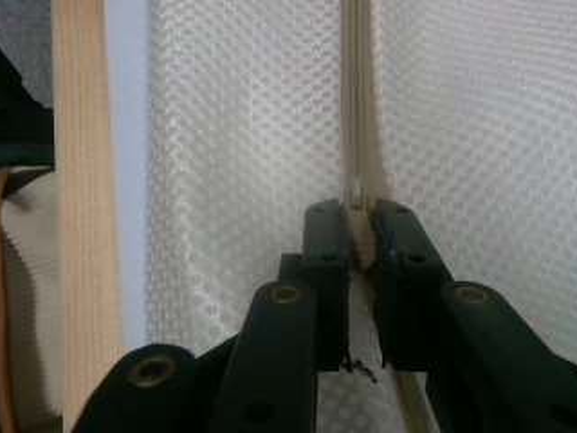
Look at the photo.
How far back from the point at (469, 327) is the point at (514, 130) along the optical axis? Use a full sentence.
Behind the point at (469, 327), at a greater camera distance, sits the point at (514, 130), by 2.9 inches.
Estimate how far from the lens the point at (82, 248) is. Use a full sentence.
From the viewpoint of this photo, the point at (82, 248) is 5.5 inches away.
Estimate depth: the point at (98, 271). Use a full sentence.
The z-distance from the camera to the point at (98, 271) is 5.4 inches.
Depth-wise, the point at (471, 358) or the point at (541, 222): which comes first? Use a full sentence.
In the comparison between the point at (471, 358) and the point at (541, 222), the closer to the camera is the point at (471, 358).
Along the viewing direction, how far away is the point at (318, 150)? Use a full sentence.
The point at (318, 150) has a depth from the camera of 4.5 inches.
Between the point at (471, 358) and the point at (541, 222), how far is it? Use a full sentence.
The straight-line distance between the point at (541, 222) and the point at (471, 358) is 3.7 inches.
